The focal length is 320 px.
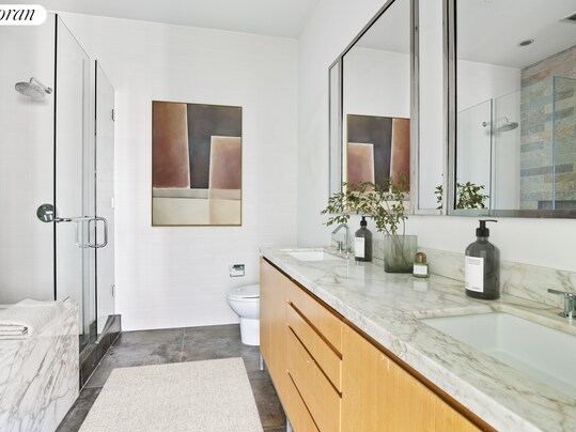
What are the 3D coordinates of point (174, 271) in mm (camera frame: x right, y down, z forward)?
(-1049, 507, 2903)

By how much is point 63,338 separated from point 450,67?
224 cm

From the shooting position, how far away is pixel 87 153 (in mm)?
2224

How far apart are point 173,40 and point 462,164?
2.77 metres

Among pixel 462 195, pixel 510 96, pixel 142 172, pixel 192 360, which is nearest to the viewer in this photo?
pixel 510 96

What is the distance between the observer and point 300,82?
308cm

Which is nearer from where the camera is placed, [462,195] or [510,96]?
[510,96]

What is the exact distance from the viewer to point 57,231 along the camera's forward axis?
6.00 feet

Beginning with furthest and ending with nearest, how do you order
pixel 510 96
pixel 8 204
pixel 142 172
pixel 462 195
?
pixel 142 172 → pixel 8 204 → pixel 462 195 → pixel 510 96

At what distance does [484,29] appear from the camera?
1.10 m

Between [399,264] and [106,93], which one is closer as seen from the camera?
[399,264]

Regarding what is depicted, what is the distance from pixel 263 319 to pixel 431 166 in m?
1.33

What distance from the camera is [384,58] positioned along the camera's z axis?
5.52 ft

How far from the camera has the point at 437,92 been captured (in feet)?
4.30

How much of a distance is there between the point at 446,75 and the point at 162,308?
109 inches

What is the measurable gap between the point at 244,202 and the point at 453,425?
8.75 feet

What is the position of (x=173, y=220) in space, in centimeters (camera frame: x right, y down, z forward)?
(-105, 4, 287)

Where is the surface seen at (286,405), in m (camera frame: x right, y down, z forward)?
(-0.01, 0.87, 1.48)

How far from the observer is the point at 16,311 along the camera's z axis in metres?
1.49

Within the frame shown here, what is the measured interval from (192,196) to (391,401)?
8.30 feet

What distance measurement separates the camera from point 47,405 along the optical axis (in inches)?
58.0

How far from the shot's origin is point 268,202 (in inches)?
123
